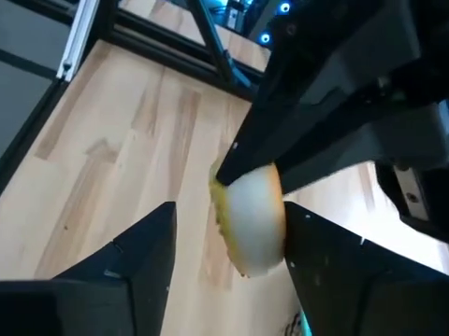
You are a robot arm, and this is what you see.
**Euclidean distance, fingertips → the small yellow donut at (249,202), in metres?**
About 0.015 m.

